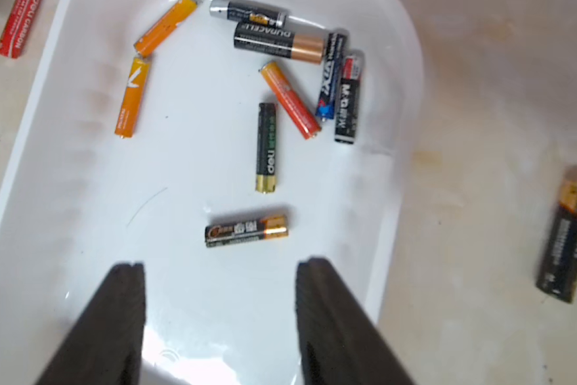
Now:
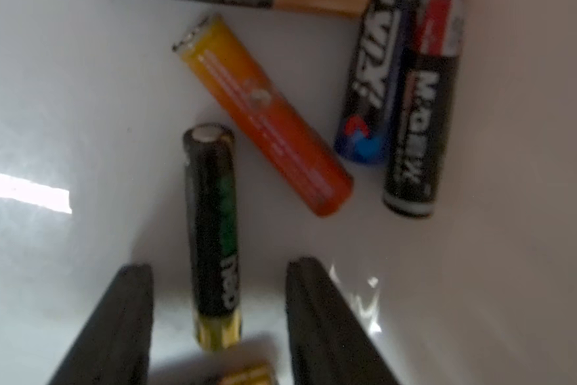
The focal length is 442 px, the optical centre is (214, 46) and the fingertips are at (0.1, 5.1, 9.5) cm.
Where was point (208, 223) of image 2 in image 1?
[264, 132]
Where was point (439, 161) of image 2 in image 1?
[353, 121]
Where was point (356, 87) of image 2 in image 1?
[321, 89]
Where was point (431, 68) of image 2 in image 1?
[347, 83]
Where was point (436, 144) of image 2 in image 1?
[352, 113]
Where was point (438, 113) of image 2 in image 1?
[352, 101]
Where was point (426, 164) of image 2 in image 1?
[347, 120]
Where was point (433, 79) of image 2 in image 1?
[348, 87]
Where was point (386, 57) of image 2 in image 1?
[329, 77]
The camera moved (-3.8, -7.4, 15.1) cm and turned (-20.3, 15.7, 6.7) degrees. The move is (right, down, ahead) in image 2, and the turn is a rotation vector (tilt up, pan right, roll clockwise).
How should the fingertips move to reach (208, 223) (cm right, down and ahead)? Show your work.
Same point in image 1: (264, 132)
Lens distortion: small
With the camera's turn undone = (264, 132) rotated by (20.3, -15.7, -6.7) degrees = (141, -26)
Disparity in y = -26 − 223 = -249 px
Pixels from centre = -26 − 46 = -72 px
Depth = (focal length × move down − pixels from centre × move ahead) / disparity = (442 × (-7.4) − (-72) × 15.1) / (-249) = (-3270.8 − (-1087.2)) / (-249) = -2183.6 / (-249) = 8.8 cm
Right of the camera ≈ -0.1 cm
Down from the camera ≈ 3.3 cm
From the fingertips = (right, down, depth) − fingertips = (-0.1, 3.3, 8.8) − (0.1, 5.1, 9.5) = (-0.2, -1.8, -0.7) cm
Between the fingers? no
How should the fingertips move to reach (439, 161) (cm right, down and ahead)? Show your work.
Same point in image 1: (353, 121)
Lens distortion: small
With the camera's turn undone = (353, 121) rotated by (20.3, -15.7, -6.7) degrees = (226, -47)
Disparity in x = 226 − 439 = -213 px
Pixels from centre = 226 − 214 = 12 px
Depth = (focal length × move right − pixels from centre × move ahead) / disparity = (442 × (-3.8) − 12 × 15.1) / (-213) = (-1679.6 − 181.2) / (-213) = -1860.8 / (-213) = 8.7 cm
Right of the camera ≈ 4.4 cm
Down from the camera ≈ 2.1 cm
From the fingertips = (right, down, depth) − fingertips = (4.4, 2.1, 8.7) − (0.1, 5.1, 9.5) = (4.3, -3.0, -0.8) cm
Between the fingers? no
